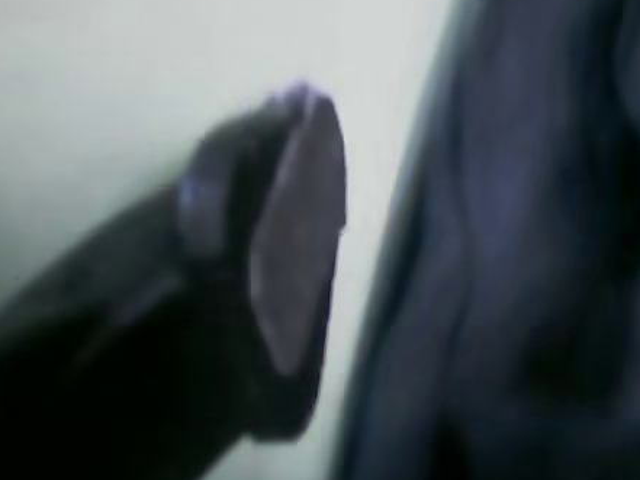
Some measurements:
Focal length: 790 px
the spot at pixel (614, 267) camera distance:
152 mm.
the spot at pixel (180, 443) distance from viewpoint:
89 mm.
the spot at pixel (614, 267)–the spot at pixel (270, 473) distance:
76 mm.
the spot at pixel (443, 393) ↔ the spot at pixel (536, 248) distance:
33 mm.
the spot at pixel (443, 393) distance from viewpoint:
152 mm.
